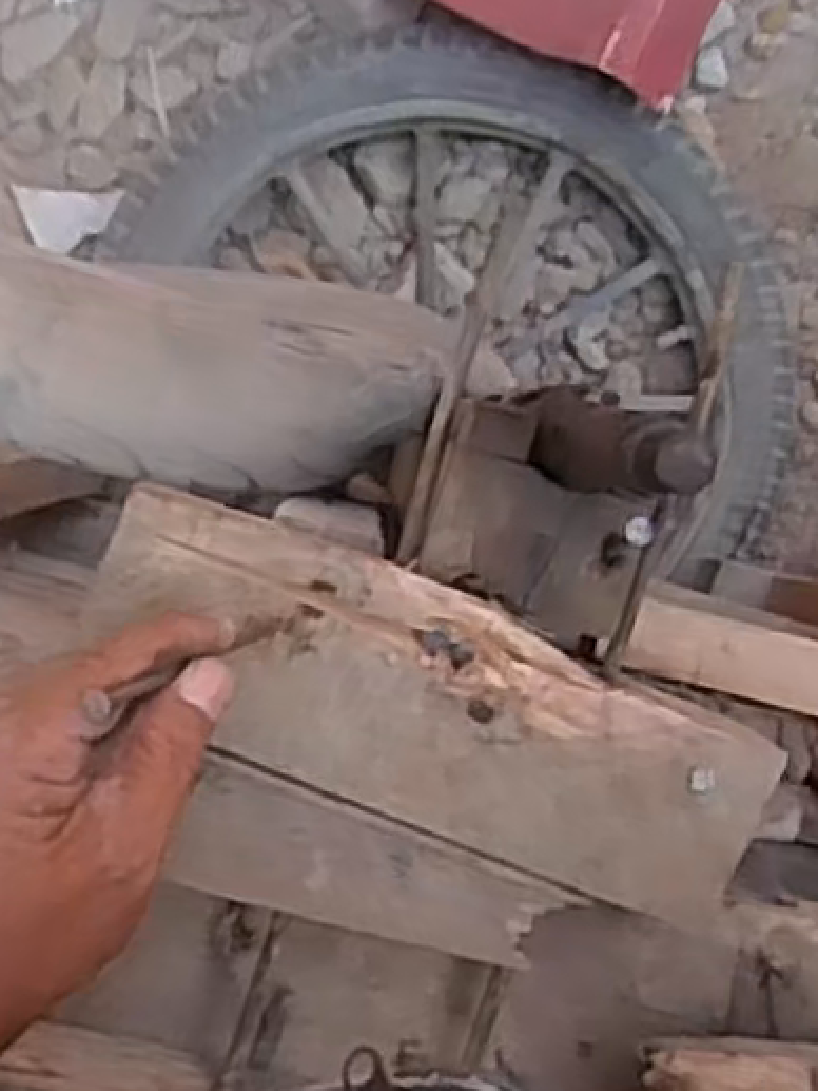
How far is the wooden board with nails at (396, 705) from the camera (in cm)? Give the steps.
Edges: (99, 571), (753, 838)
True size ~ 23.2 cm
Size in the image = sqrt((753 - 99)**2 + (838 - 571)**2) = 706 px
Focal length ~ 1430 px
Distance from the camera = focal length * true size / size in the image = 1430 * 23.2 / 706 = 47.0 cm
